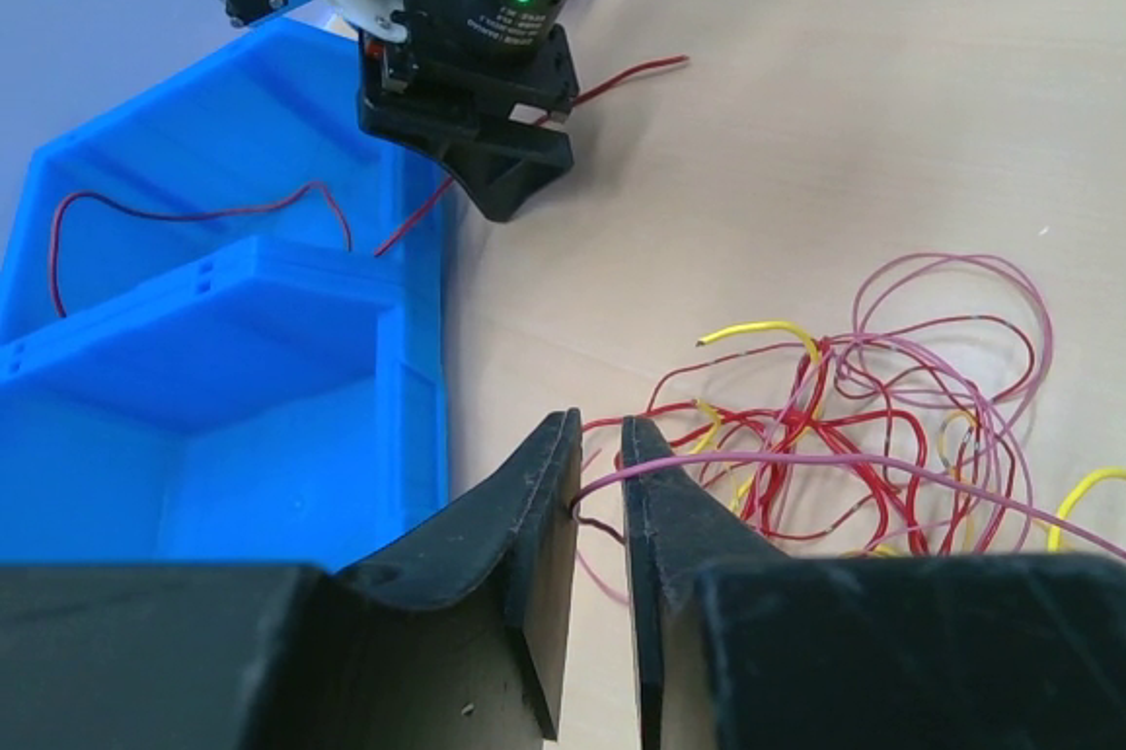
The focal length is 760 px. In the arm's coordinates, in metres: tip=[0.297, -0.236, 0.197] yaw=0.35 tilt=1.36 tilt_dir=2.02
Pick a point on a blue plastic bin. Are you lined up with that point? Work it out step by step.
Blue plastic bin: at (236, 396)
Going straight down, the gripper lands at: (815, 565)
Error right in the image ≈ -0.308 m
Error up in the image ≈ 0.112 m
Image right, in the arm's axes = (cos(yaw), sin(yaw)) = (cos(0.35), sin(0.35)) = (0.939, 0.343)
Image up, in the arm's axes = (-sin(yaw), cos(yaw)) = (-0.343, 0.939)
Move = error right × image right + error up × image up = -0.308 × (0.939, 0.343) + 0.112 × (-0.343, 0.939) = (-0.328, 0.000) m
Goal = tip + move = (0.297, -0.236) + (-0.328, 0.000) = (-0.031, -0.236) m
Distance to move = √((-0.328)² + 0.000²) = 0.328 m
Lined up (within 0.02 m)? 0.328 ≥ 0.02, so no
